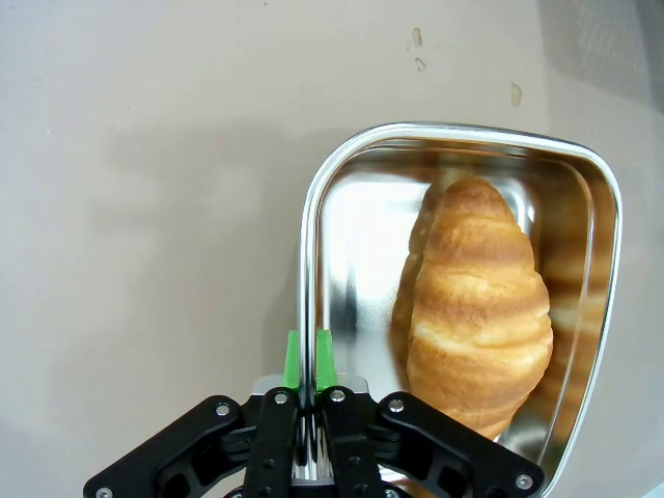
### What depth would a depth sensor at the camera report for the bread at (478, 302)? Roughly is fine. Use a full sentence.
The photo places the bread at (478, 302) at a depth of 0.13m.

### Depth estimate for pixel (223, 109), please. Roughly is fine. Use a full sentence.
In camera coordinates, pixel (223, 109) has a depth of 0.15m.

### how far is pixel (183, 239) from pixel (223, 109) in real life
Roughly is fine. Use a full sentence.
The segment joining pixel (223, 109) and pixel (183, 239) has a length of 0.06m.

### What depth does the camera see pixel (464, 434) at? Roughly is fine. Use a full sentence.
Pixel (464, 434) lies at roughly 0.09m from the camera.

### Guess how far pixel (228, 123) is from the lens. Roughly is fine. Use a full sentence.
Pixel (228, 123) lies at roughly 0.15m from the camera.

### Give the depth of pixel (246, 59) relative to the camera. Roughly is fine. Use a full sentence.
Pixel (246, 59) sits 0.14m from the camera.

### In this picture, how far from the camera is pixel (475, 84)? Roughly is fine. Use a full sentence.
The camera is separated from pixel (475, 84) by 0.16m.

